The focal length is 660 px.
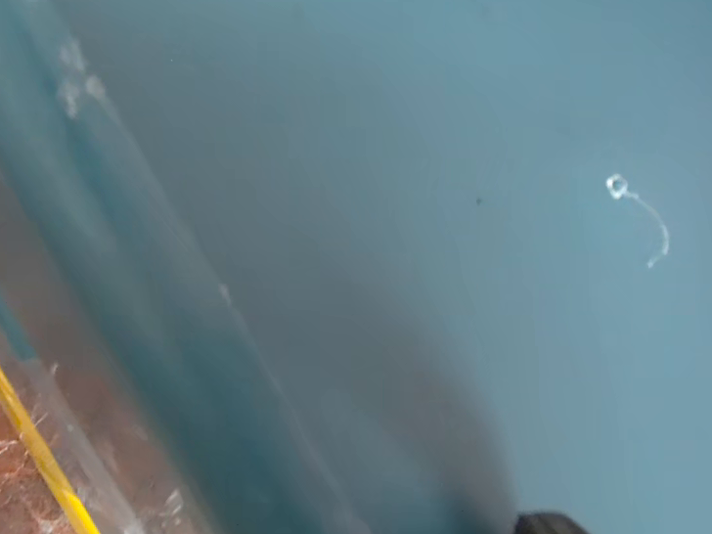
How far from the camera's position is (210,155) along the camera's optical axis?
89 mm

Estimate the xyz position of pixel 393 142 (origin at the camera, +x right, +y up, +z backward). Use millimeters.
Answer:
(5, 19, -111)

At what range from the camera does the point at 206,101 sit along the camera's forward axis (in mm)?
90

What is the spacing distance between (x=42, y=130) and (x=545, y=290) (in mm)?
91

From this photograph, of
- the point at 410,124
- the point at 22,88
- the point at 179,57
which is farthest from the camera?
the point at 410,124

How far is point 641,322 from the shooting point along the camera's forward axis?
0.468 feet

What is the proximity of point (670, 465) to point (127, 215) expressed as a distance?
0.368 feet

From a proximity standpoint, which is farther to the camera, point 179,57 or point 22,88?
point 179,57

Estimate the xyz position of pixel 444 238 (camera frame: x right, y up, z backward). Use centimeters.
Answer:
(1.3, 0.5, -11.5)

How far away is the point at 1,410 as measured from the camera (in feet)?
0.85

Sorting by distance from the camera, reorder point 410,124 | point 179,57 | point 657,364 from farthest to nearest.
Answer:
point 657,364, point 410,124, point 179,57

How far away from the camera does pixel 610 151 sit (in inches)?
5.76

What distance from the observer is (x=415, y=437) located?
4.12 inches

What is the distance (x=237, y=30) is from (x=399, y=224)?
0.125ft

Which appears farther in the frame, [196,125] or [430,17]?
[430,17]

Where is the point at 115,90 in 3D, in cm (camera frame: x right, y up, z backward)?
(-3.2, 2.2, -8.2)

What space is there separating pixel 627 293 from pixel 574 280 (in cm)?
1.4

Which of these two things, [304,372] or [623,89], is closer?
[304,372]

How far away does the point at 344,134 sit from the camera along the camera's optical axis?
0.10 metres

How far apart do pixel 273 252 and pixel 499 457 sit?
0.05 m

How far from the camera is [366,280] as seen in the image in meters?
0.10

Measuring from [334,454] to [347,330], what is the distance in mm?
16

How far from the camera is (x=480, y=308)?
11.7cm
